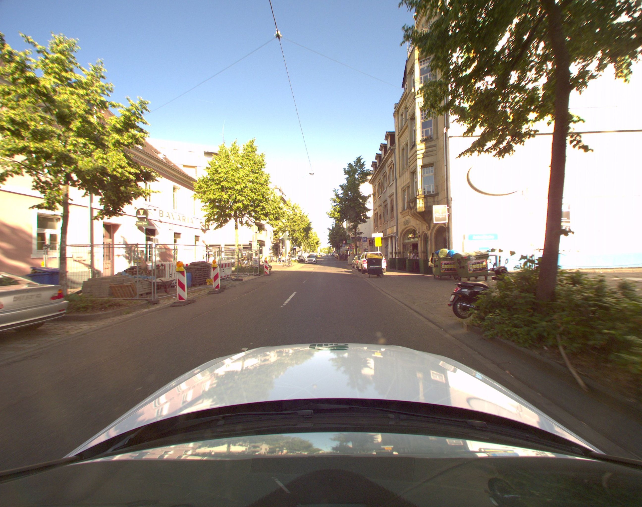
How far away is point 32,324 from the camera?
15.1ft

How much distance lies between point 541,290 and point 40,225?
57.0ft

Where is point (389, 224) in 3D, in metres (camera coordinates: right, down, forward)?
(7.20, -3.07, 27.12)

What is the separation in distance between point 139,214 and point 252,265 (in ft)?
26.6

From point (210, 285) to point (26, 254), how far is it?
7053 millimetres

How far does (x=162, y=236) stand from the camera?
1813cm

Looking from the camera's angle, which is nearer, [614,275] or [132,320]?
[614,275]

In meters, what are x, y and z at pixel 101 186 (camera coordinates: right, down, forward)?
(-7.16, -2.07, 7.67)

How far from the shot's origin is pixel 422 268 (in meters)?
16.8

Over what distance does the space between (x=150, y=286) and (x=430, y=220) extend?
53.2 ft

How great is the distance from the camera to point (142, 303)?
7.52m

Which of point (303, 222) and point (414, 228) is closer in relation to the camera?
point (414, 228)

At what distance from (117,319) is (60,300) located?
133cm

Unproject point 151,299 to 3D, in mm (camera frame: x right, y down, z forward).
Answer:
(-5851, 1571, 8065)

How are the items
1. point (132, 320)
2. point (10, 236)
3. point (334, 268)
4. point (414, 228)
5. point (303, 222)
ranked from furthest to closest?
1. point (303, 222)
2. point (334, 268)
3. point (414, 228)
4. point (10, 236)
5. point (132, 320)

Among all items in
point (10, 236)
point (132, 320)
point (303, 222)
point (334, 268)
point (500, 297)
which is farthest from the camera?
point (303, 222)

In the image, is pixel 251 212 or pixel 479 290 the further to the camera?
pixel 251 212

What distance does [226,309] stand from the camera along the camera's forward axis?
274 inches

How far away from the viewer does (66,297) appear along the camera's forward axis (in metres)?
5.31

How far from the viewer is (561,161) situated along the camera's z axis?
3797 millimetres

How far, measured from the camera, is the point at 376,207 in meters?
33.7

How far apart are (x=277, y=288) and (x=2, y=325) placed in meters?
7.85

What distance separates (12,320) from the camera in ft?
14.0
